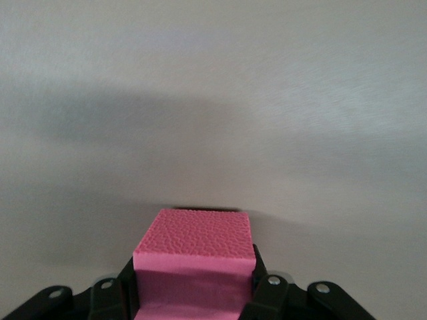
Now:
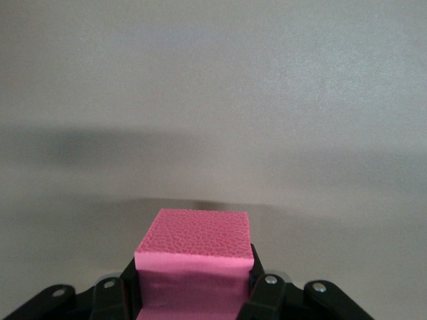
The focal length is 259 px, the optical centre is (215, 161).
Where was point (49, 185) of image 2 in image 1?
out of view
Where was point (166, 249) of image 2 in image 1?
moved
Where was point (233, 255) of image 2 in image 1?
moved
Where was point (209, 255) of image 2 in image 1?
moved
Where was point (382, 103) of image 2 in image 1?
out of view
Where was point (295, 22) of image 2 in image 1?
hidden
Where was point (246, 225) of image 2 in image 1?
moved
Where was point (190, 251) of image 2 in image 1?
moved
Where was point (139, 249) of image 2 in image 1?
moved
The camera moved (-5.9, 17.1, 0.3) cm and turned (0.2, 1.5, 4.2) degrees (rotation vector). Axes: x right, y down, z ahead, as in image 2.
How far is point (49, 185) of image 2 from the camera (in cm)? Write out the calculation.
In image 1: out of view, so can't triangulate
Estimated depth ~ 21.8 cm
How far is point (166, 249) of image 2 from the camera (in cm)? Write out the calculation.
In image 1: it moved, so can't triangulate
Estimated depth ~ 12.4 cm
